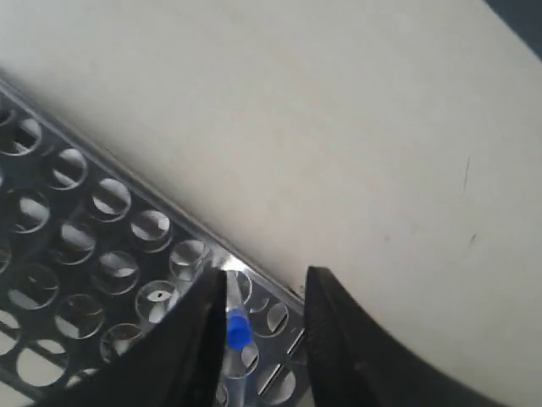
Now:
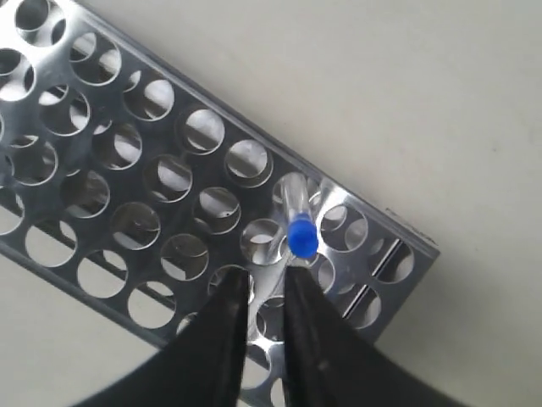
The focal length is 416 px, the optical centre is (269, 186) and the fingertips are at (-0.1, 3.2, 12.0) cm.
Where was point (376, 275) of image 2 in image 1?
[291, 352]
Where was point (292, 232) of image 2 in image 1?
[230, 327]
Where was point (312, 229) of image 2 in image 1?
[247, 324]
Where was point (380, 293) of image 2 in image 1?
[294, 371]
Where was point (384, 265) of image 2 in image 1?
[298, 343]
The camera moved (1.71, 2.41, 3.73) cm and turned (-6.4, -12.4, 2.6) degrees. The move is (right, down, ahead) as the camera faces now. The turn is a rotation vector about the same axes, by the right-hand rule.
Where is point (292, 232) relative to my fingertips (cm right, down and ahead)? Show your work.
In image 1: (230, 327)
Lens distortion: small
Corrected for the turn = (230, 327) rotated by (6.4, 12.4, -2.6) degrees = (326, 277)
Disparity in y = 277 - 232 = 45 px
Pixels from centre = 277 - 186 = 91 px
Depth = (focal length * move down - pixels from centre * move ahead) / disparity = (416 * 2.41 - 91 * 3.73) / 45 = (1002.56 - 339.43) / 45 = 663.13 / 45 = 14.7 cm
Right of the camera = (x - centre x) * depth / focal length = (292 - 269) * 14.7 / 416 = 0.8 cm
Down from the camera = (y - centre y) * depth / focal length = (232 - 186) * 14.7 / 416 = 1.6 cm
From the fingertips = (right, down, depth) - fingertips = (0.8, 1.6, 14.7) - (-0.1, 3.2, 12.0) = (0.9, -1.6, 2.7) cm
Is that point where the fingertips would close? no
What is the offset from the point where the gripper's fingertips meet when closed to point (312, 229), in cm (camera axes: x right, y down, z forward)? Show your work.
In image 1: (247, 324)
Lens distortion: small
Corrected for the turn = (247, 324) rotated by (6.4, 12.4, -2.6) degrees = (342, 274)
Disparity in y = 274 - 229 = 45 px
Pixels from centre = 274 - 186 = 88 px
Depth = (focal length * move down - pixels from centre * move ahead) / disparity = (416 * 2.41 - 88 * 3.73) / 45 = (1002.56 - 328.24) / 45 = 674.32 / 45 = 15.0 cm
Right of the camera = (x - centre x) * depth / focal length = (312 - 269) * 15.0 / 416 = 1.6 cm
Down from the camera = (y - centre y) * depth / focal length = (229 - 186) * 15.0 / 416 = 1.6 cm
From the fingertips = (right, down, depth) - fingertips = (1.6, 1.6, 15.0) - (-0.1, 3.2, 12.0) = (1.7, -1.6, 3.0) cm
Is that point where the fingertips would close? no
